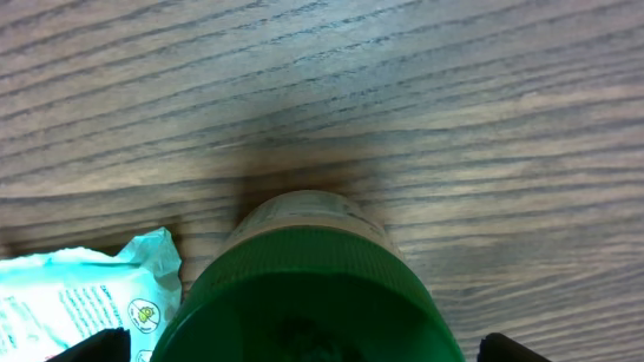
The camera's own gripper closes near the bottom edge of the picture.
Operator: The distance from the gripper fingertips to the green lid near 307,340 is what? No need to be exact. Tell me briefly.
Robot: Estimated at 3 cm.
Operator: Fingertips to the teal packet near 66,294: how far? No need to be exact. Tell me briefly.
Robot: 9 cm from the fingertips.
